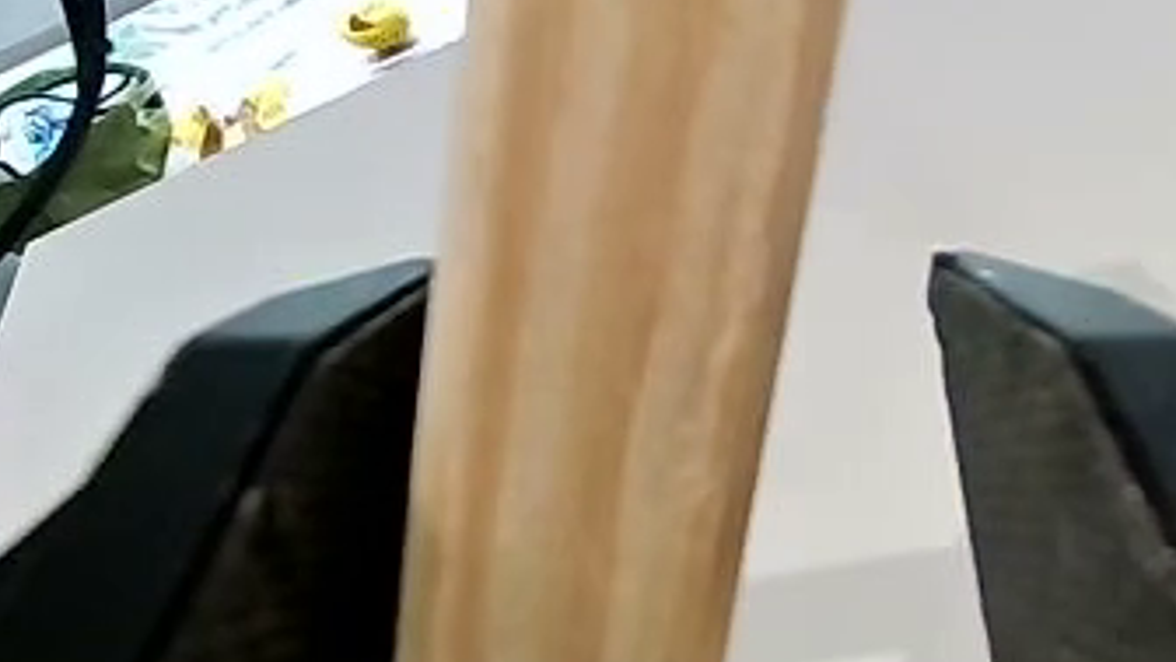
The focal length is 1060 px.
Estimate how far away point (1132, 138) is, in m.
0.379
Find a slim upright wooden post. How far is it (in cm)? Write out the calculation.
Location: (663, 15)
Edges: (462, 133), (814, 166)
Apparent size = sqrt((814 - 462)**2 + (166 - 133)**2) = 354 px
Physical size ~ 2.2 cm
Distance = focal length * physical size / apparent size = 1060 * 2.2 / 354 = 6.6 cm
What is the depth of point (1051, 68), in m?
0.423
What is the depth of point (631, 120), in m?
0.064
